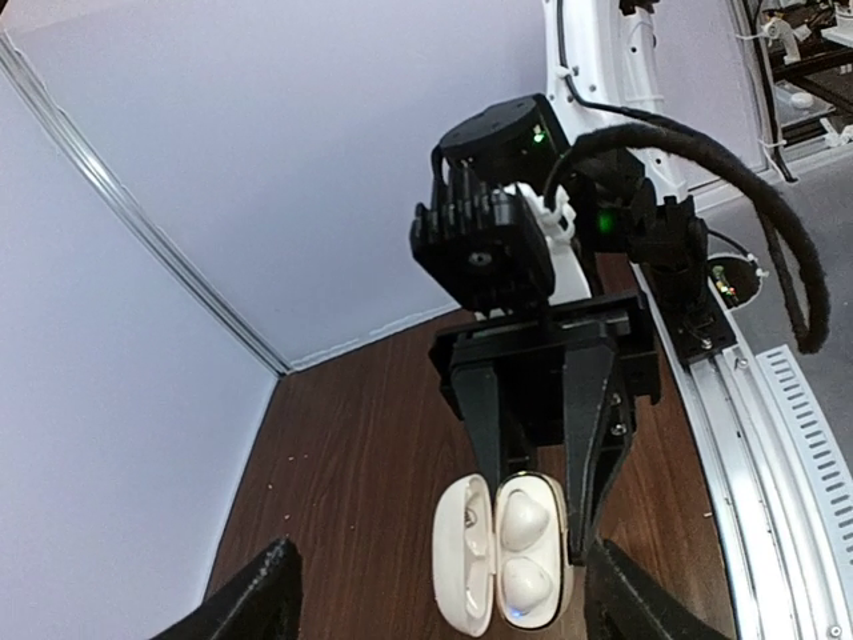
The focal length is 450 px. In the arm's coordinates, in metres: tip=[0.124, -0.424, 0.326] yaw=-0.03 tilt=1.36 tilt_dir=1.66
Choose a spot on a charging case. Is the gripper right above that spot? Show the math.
Charging case: at (472, 556)
Going straight down, the gripper lands at: (519, 610)
Offset right in the image ≈ -0.011 m
Offset up in the image ≈ 0.018 m
Image right, in the arm's axes = (cos(yaw), sin(yaw)) = (cos(-0.03), sin(-0.03)) = (1.000, -0.030)
Image up, in the arm's axes = (-sin(yaw), cos(yaw)) = (0.030, 1.000)
Move = offset right × image right + offset up × image up = -0.011 × (1.000, -0.030) + 0.018 × (0.030, 1.000) = (-0.010, 0.018) m
Target = tip + move = (0.124, -0.424) + (-0.010, 0.018) = (0.114, -0.406) m
Length of the move = √((-0.010)² + 0.018²) = 0.021 m
Lined up (within 0.02 m)? 0.021 ≥ 0.02, so no
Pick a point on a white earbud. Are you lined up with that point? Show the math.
White earbud: at (525, 520)
Going straight down, the gripper lands at: (519, 610)
Offset right in the image ≈ 0.009 m
Offset up in the image ≈ 0.024 m
Image right, in the arm's axes = (cos(yaw), sin(yaw)) = (cos(-0.03), sin(-0.03)) = (1.000, -0.030)
Image up, in the arm's axes = (-sin(yaw), cos(yaw)) = (0.030, 1.000)
Move = offset right × image right + offset up × image up = 0.009 × (1.000, -0.030) + 0.024 × (0.030, 1.000) = (0.010, 0.024) m
Target = tip + move = (0.124, -0.424) + (0.010, 0.024) = (0.134, -0.400) m
Length of the move = √(0.010² + 0.024²) = 0.026 m
Lined up (within 0.02 m)? 0.026 ≥ 0.02, so no
